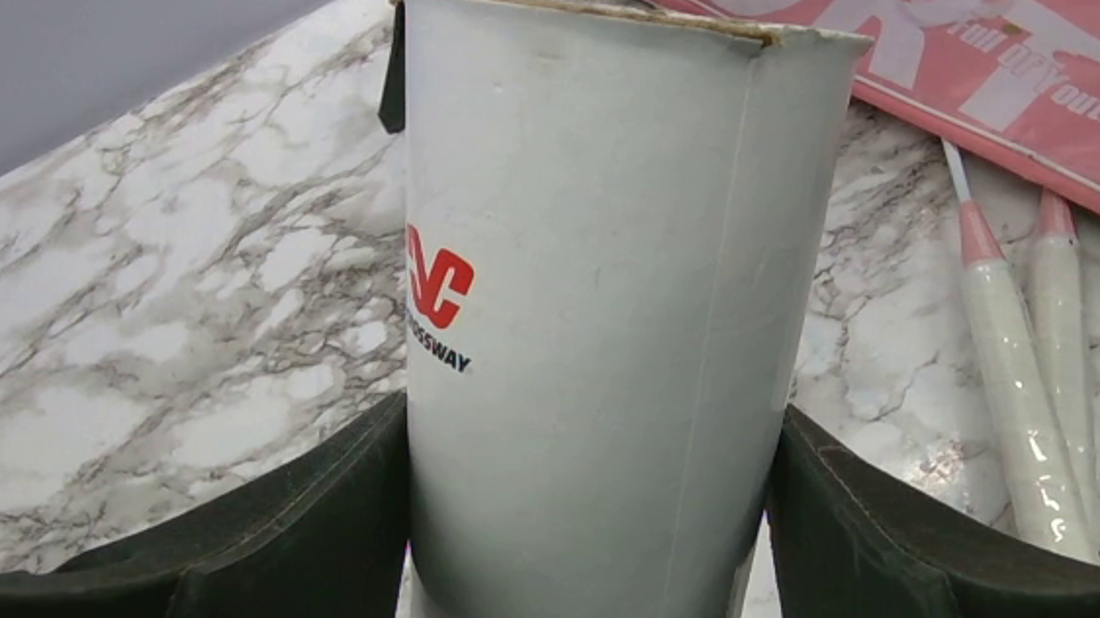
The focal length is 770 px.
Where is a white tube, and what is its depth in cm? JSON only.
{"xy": [621, 169], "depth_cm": 8.8}
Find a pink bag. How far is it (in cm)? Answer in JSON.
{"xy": [1022, 47], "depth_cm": 43.7}
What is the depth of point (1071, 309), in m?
0.373
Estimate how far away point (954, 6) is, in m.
0.463
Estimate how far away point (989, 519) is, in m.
0.357
